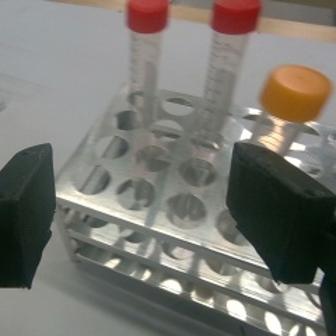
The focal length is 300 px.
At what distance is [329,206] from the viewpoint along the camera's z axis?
0.077 meters

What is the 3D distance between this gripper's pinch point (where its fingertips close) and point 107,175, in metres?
0.042

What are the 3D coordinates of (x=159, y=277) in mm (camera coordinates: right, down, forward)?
(-6, 62, 172)

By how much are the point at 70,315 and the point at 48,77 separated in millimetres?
257

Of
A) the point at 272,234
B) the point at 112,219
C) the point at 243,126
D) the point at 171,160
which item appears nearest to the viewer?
the point at 272,234

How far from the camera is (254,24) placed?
0.466 ft

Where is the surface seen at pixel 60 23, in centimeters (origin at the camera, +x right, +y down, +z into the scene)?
(-15.4, -20.9, 41.8)

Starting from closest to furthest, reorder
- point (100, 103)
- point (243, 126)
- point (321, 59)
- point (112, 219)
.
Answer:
point (112, 219) < point (243, 126) < point (100, 103) < point (321, 59)

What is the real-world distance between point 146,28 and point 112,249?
110 millimetres

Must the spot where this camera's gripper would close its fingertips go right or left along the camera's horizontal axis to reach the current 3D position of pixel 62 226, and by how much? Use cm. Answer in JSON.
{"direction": "left", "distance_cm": 4.7}

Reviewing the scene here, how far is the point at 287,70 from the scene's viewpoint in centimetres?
11.4

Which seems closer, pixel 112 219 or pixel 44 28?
pixel 112 219

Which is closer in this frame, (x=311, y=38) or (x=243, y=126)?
(x=243, y=126)

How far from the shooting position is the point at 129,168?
150 mm

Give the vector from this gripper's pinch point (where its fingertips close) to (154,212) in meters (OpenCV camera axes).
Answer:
(0.003, 0.011, 0.023)

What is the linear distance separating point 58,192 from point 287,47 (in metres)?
0.362

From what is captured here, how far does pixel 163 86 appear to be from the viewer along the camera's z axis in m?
0.327

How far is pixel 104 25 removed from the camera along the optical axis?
417 millimetres

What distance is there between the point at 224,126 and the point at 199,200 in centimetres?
5.4

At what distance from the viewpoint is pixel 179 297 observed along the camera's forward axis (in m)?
0.171

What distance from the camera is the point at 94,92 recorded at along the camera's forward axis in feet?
1.022

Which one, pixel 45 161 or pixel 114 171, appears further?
pixel 114 171

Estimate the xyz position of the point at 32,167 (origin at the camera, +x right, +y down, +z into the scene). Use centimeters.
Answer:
(-3.8, 0.0, 8.2)

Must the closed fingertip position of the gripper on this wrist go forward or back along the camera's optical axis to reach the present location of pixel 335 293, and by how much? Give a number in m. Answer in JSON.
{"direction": "back", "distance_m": 0.037}

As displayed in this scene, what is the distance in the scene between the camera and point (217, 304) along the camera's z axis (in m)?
0.168

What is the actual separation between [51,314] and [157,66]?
0.154 meters

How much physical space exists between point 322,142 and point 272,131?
0.081 metres
